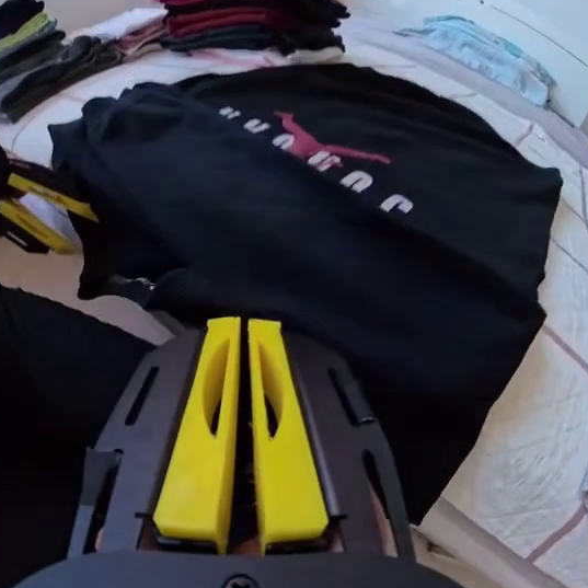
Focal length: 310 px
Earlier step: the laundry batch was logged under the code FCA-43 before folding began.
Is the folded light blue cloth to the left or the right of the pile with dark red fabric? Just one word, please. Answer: Right
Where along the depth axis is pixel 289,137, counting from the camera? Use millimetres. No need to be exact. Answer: About 356 mm.
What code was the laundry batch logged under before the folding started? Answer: FCA-43
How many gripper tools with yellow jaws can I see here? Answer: Two
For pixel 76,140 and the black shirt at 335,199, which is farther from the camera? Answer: Pixel 76,140.
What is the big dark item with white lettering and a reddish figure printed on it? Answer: A black shirt or sweatshirt
